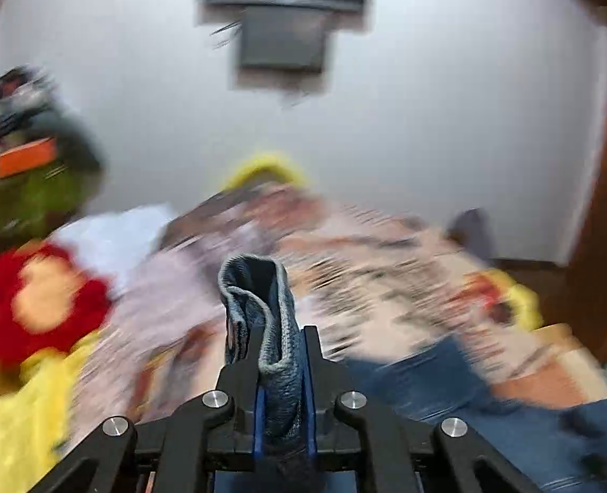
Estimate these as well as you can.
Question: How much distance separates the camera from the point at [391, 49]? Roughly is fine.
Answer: Somewhere near 128 centimetres.

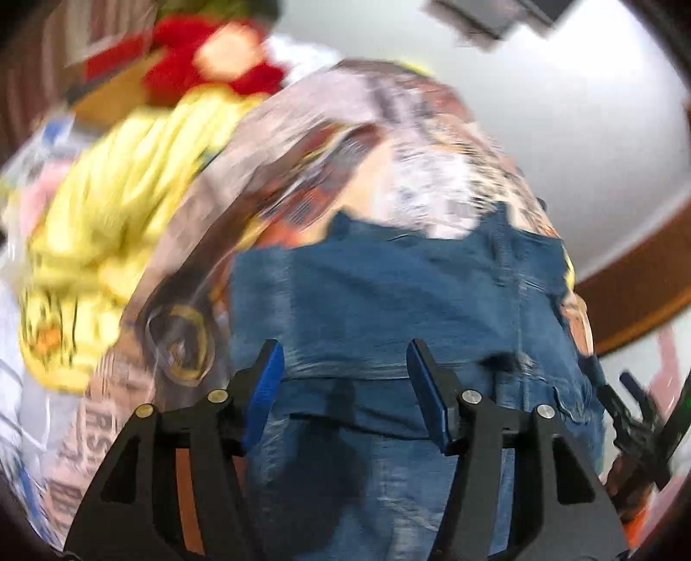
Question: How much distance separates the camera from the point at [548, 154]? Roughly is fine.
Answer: Somewhere near 115 centimetres.

